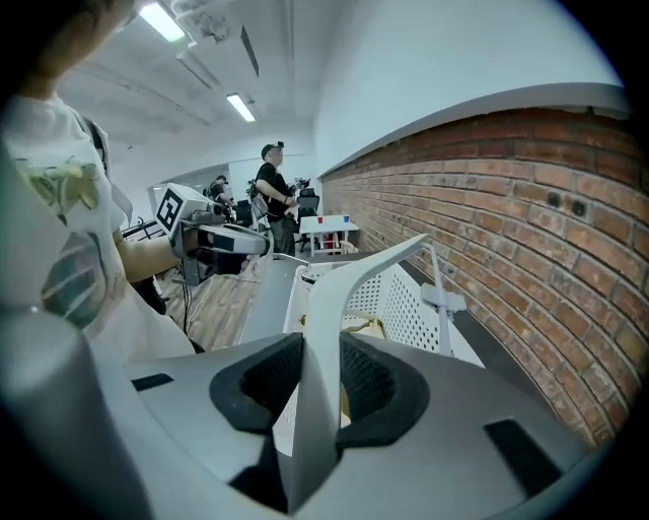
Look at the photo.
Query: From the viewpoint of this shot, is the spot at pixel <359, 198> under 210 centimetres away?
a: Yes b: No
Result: a
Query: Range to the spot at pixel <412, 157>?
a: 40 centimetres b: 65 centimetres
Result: b
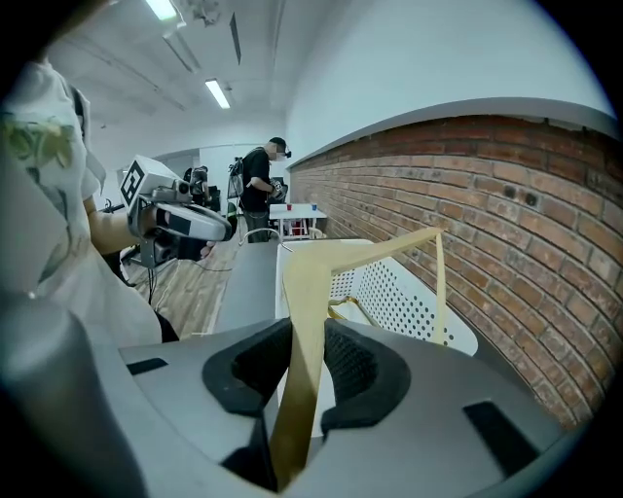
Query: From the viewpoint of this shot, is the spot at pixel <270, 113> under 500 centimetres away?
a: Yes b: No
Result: a
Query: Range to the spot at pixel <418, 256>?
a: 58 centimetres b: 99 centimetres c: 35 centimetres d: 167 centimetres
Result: a
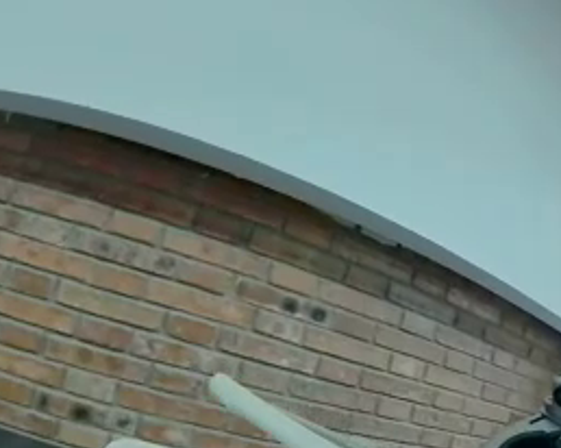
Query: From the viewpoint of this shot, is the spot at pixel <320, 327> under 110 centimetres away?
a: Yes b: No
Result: a
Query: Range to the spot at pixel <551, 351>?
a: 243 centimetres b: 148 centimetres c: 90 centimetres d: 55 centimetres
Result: c
